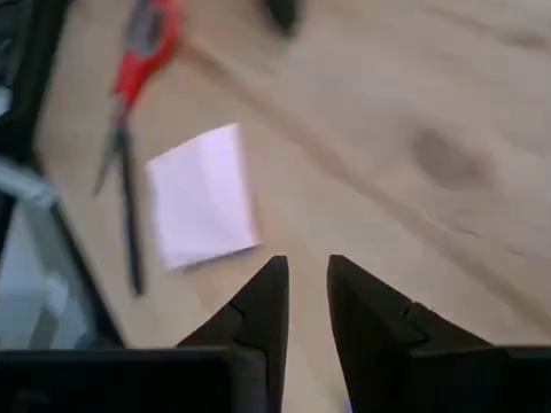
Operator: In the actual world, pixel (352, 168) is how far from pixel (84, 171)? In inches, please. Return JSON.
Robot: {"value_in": 11.7}
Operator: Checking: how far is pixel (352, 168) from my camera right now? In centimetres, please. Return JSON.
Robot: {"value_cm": 17.4}
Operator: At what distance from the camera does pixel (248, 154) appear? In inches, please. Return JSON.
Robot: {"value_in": 8.6}
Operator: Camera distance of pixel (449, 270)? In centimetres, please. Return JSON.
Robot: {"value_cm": 14.5}
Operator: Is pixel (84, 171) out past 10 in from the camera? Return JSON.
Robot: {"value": true}
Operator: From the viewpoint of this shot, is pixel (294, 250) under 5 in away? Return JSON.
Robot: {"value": false}
